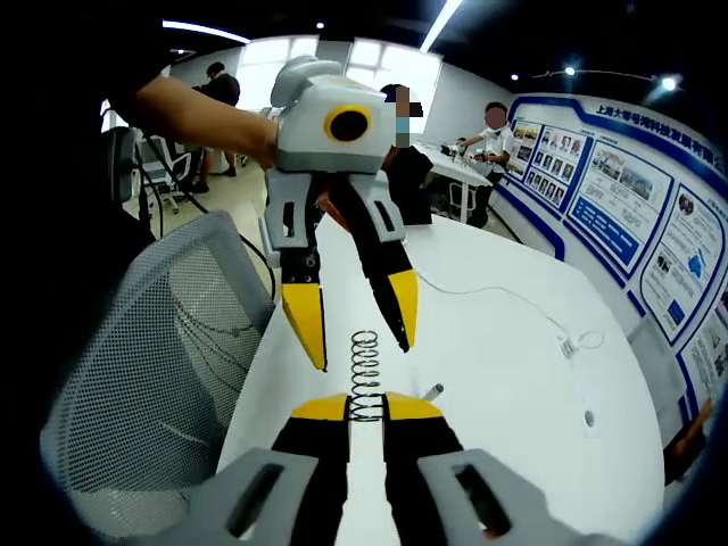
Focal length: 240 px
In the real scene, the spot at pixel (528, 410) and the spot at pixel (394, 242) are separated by 345 mm, point to point.
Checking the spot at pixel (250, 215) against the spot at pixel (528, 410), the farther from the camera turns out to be the spot at pixel (250, 215).
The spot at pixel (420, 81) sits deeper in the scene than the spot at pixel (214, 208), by 1054 mm.
